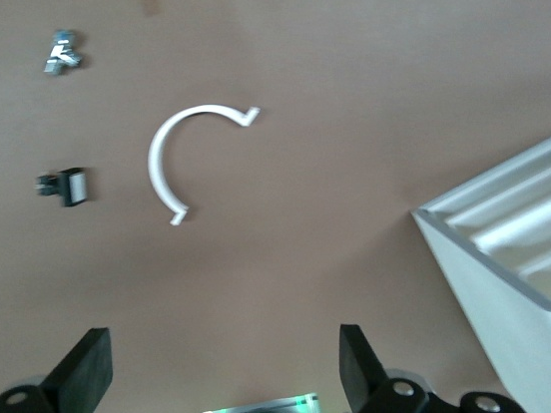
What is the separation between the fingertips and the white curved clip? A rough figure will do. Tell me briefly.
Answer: About 38 centimetres.
